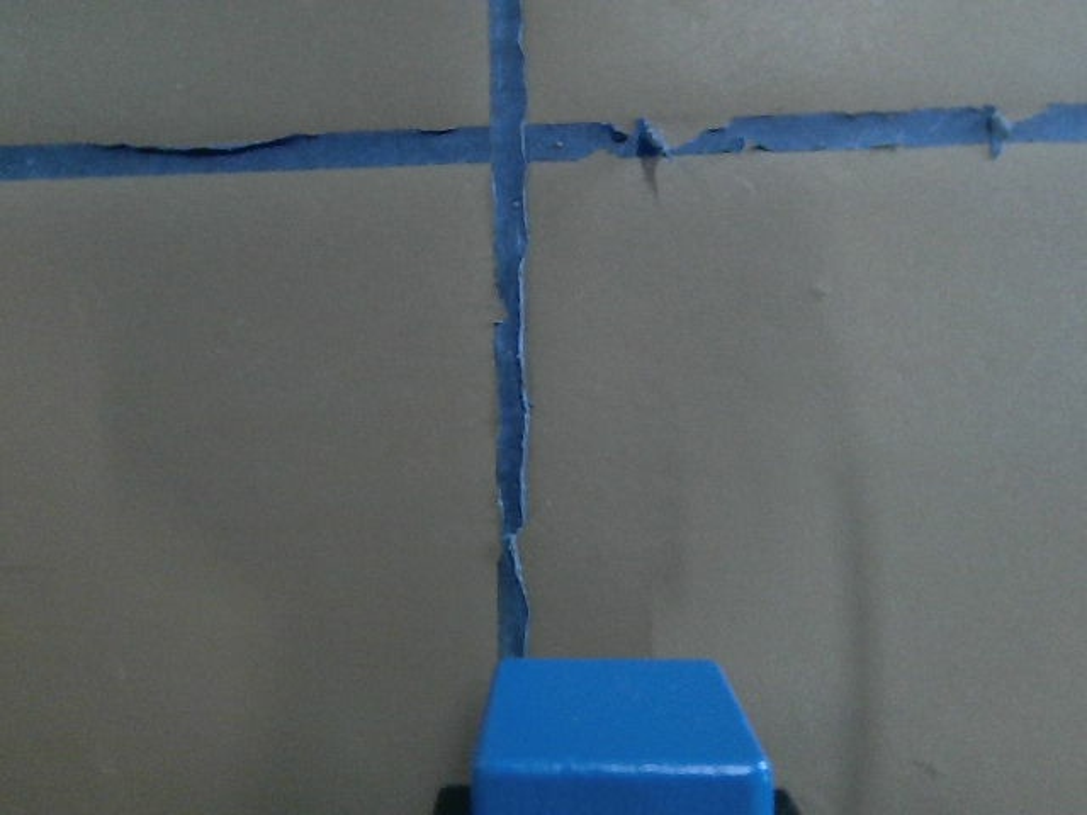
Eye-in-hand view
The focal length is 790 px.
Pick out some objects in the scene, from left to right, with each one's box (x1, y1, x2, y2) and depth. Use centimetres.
- blue masking tape: [0, 127, 491, 180], 21.1 cm
- blue masking tape: [489, 0, 530, 657], 21.0 cm
- blue masking tape: [527, 122, 635, 163], 20.9 cm
- blue masking tape: [634, 119, 673, 160], 20.8 cm
- blue masking tape: [674, 109, 994, 155], 20.3 cm

